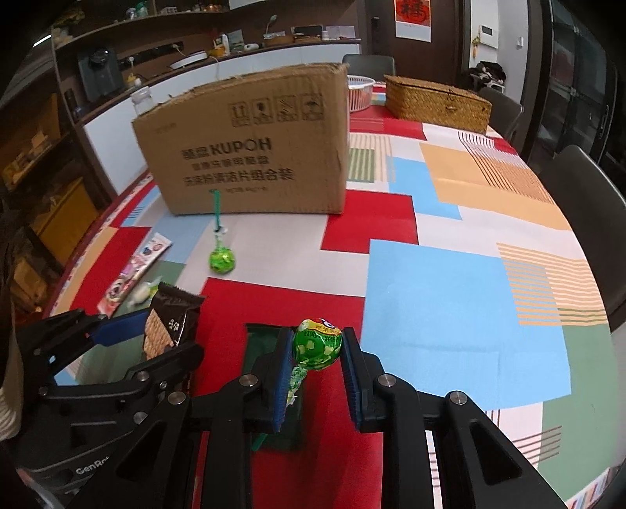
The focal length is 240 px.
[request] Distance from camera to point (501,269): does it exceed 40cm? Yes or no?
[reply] no
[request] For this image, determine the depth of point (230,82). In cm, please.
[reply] 24.8
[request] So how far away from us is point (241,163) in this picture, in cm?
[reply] 21.4
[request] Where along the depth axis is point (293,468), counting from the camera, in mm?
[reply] 119
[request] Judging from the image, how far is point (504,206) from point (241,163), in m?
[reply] 0.343
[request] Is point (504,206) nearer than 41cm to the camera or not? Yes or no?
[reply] yes
